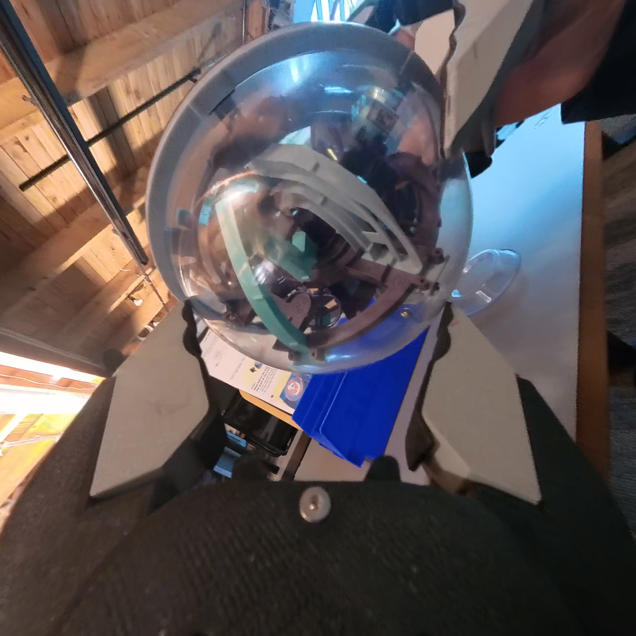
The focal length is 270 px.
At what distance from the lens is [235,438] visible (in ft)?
3.156

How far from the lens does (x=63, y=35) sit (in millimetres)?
1973

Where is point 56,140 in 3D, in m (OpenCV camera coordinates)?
(-2.264, -1.537, 2.307)

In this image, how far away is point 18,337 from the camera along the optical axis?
2.592 metres

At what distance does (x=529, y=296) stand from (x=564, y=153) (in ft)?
0.833

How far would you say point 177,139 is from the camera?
93 mm

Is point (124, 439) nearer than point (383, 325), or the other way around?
point (124, 439)

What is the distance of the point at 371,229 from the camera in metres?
0.099

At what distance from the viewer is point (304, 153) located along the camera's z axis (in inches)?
3.54

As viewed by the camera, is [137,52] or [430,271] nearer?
[430,271]

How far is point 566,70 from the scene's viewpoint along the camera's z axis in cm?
15.0

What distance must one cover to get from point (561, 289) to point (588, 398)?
11.6 centimetres

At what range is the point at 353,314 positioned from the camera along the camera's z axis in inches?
4.50

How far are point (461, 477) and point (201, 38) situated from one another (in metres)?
4.584

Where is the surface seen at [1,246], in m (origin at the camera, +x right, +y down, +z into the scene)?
(-2.827, -0.638, 2.383)

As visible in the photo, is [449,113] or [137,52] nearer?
[449,113]

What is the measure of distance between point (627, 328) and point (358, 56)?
125.5 centimetres

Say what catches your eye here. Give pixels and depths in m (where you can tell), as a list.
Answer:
- blue bin [358, 406]: 0.375 m
- maze ball [310, 199]: 0.095 m
- white tabletop [536, 213]: 0.364 m
- clear stand [488, 279]
